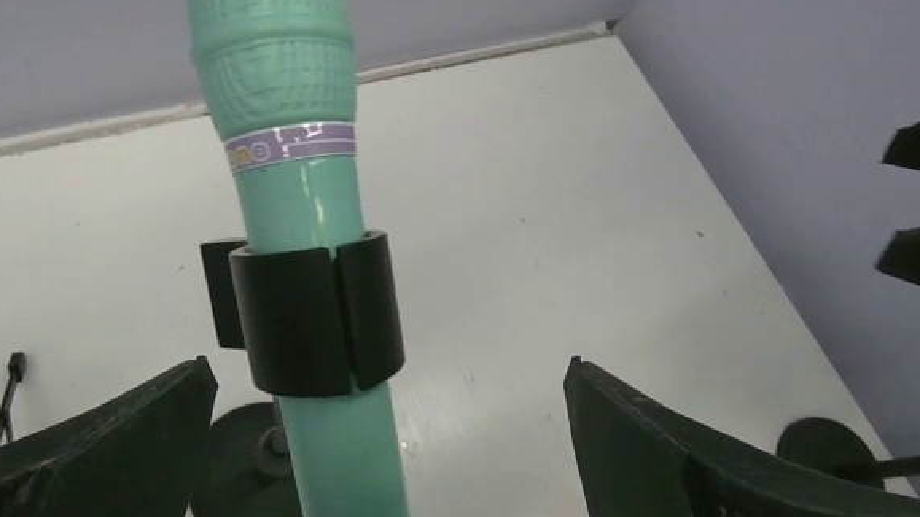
**Question:** Lateral avoidance of the black disc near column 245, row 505: which direction should the gripper move?
(1) right
(2) left
**Answer:** 1

**Question:** If the black disc stays put, does the green microphone need a nudge closer to the camera or farther from the camera to meet it?
(1) closer
(2) farther
**Answer:** 2

**Question:** moving the gripper right: does that increase its distance from the green microphone?
(1) No
(2) Yes
**Answer:** 2

**Question:** Moving the black disc toward the green microphone: up or down, as seen in the picture?
(1) up
(2) down
**Answer:** 1

